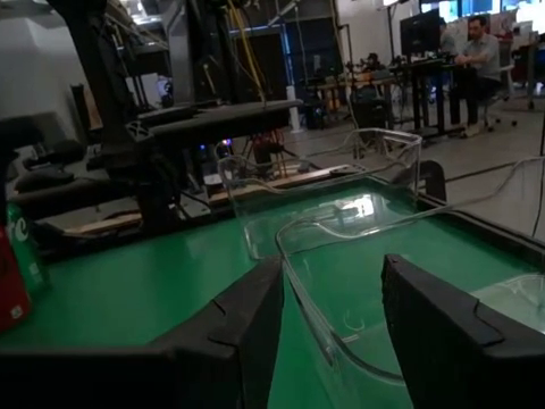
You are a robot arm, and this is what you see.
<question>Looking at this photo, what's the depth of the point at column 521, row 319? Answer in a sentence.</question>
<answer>The camera sees the point at column 521, row 319 at a depth of 0.271 meters.</answer>
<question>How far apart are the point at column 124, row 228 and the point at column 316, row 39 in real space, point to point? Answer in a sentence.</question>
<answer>Measured in 3D, the distance from the point at column 124, row 228 to the point at column 316, row 39 is 4.434 meters.</answer>
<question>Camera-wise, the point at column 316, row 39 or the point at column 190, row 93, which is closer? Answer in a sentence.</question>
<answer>In the depth comparison of the point at column 316, row 39 and the point at column 190, row 93, the closer one is the point at column 190, row 93.</answer>
